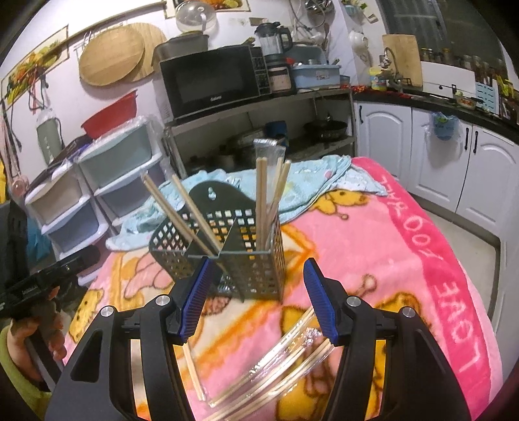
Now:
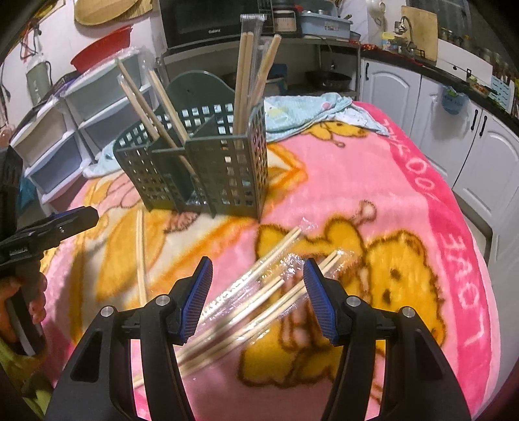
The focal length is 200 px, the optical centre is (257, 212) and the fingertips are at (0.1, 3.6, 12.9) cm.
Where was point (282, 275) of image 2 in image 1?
[303, 345]
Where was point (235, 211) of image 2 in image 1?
[261, 295]
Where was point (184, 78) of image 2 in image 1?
[205, 184]
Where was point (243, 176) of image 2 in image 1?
[265, 268]
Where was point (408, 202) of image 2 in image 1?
[404, 267]
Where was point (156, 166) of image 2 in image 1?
[191, 265]
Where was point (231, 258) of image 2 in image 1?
[262, 335]
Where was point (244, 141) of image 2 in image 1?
[268, 254]
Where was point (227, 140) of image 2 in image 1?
[254, 254]
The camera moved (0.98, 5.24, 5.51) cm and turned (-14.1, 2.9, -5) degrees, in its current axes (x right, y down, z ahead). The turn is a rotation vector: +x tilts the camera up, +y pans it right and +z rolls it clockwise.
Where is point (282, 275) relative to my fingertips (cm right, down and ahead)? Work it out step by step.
Match in image 1: (303, 345)
Lens distortion: too large to triangulate
Depth by eye ≈ 17.9 cm
Right of the camera ≈ 2.3 cm
Down from the camera ≈ 5.9 cm
Offset = (right, down, depth) − fingertips = (2.3, 5.9, 17.9) − (0.1, 3.6, 12.9) = (2.2, 2.3, 5.0) cm
Would the fingertips close on that exact spot? no
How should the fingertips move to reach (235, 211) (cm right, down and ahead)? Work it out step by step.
Match in image 1: (261, 295)
Lens distortion: too large to triangulate
Depth by eye ≈ 23.1 cm
Right of the camera = (x − centre x) × depth ÷ focal length = (235 − 257) × 23.1 ÷ 200 = -2.5 cm
Down from the camera = (y − centre y) × depth ÷ focal length = (211 − 212) × 23.1 ÷ 200 = -0.1 cm
Offset = (right, down, depth) − fingertips = (-2.5, -0.1, 23.1) − (0.1, 3.6, 12.9) = (-2.6, -3.7, 10.2) cm
Would the fingertips close on that exact spot? no
